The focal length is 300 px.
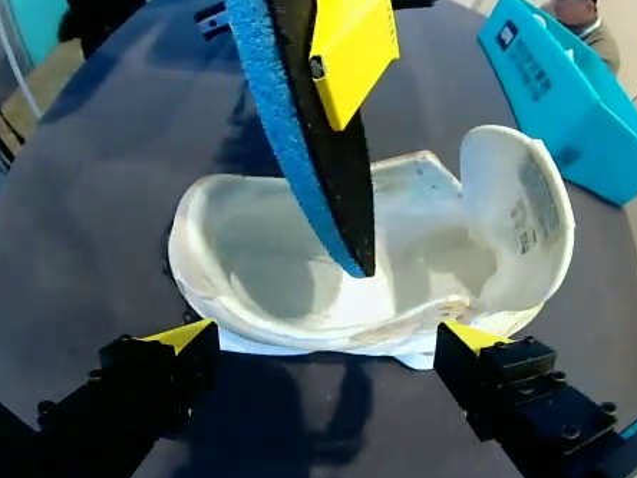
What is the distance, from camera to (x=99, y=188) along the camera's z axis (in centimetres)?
21.8

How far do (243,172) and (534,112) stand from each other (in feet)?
1.314

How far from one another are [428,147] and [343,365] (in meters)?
0.235

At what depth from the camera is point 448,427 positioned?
0.193 metres

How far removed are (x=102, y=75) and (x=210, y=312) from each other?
1.165 ft

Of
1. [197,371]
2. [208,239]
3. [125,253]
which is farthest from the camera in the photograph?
[125,253]

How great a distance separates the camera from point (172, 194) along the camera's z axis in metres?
0.230

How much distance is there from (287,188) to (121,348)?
0.107 m

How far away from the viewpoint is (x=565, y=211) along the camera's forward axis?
73 mm

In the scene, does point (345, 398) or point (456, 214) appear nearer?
point (456, 214)

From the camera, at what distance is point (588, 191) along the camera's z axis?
0.347 meters

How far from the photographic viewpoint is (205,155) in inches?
9.79

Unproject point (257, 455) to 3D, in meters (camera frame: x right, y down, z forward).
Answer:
(-0.043, 0.152, 0.168)

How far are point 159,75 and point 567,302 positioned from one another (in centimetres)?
54.4

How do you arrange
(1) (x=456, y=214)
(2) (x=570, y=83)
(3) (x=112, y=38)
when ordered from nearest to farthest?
(1) (x=456, y=214), (2) (x=570, y=83), (3) (x=112, y=38)

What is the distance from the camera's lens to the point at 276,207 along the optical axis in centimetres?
15.6

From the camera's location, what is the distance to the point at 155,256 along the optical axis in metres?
0.208

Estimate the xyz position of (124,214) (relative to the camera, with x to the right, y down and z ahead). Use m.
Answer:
(-0.163, -0.017, 0.215)

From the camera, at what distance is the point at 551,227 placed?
8.2 centimetres

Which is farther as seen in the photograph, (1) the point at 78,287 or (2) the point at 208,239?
(1) the point at 78,287

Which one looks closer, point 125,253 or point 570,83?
point 125,253

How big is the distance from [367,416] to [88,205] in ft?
0.937

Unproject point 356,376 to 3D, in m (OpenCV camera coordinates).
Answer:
(0.027, 0.100, 0.202)
